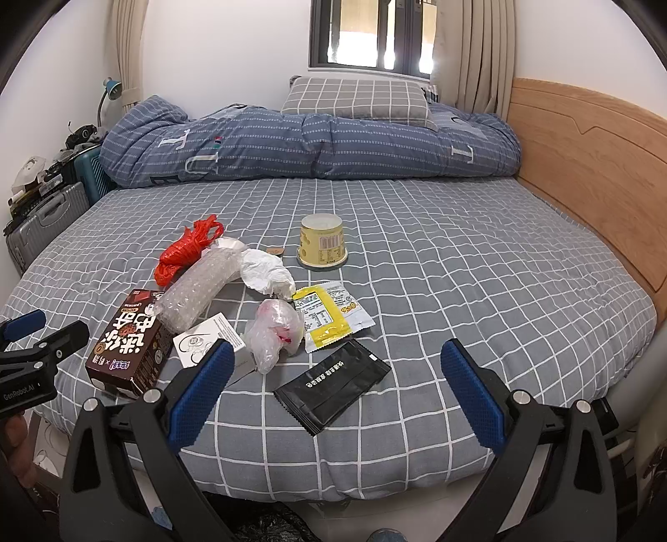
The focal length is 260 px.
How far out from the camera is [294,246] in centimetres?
47.7

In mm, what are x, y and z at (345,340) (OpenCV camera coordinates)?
(7, 84, 304)

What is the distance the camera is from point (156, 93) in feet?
2.774

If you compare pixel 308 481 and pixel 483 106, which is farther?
pixel 483 106

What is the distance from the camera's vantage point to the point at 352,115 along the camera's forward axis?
85.9cm

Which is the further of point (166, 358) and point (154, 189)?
point (154, 189)

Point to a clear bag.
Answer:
[275,329]

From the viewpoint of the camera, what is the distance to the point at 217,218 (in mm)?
582

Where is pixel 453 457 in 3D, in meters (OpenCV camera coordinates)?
(0.121, 0.196, 0.200)

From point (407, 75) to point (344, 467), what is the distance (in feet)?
4.949

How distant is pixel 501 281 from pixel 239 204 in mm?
656

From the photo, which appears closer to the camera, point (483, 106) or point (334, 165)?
point (334, 165)

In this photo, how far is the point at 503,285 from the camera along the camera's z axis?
1.289 ft

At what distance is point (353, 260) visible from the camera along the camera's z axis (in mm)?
445

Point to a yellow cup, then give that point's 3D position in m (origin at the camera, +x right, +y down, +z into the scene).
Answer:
(322, 245), at (-0.026, -0.040, 0.395)

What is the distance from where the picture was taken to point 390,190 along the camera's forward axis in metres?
0.784

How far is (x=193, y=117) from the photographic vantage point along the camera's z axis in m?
1.000

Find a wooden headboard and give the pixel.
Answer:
(583,167)

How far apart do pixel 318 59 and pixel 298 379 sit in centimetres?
143.2

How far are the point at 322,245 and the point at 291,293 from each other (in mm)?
90

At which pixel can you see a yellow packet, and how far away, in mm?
[322, 312], 323 mm

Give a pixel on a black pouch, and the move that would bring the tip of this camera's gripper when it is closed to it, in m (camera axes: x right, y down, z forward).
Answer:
(333, 383), offset (-0.007, 0.080, 0.122)
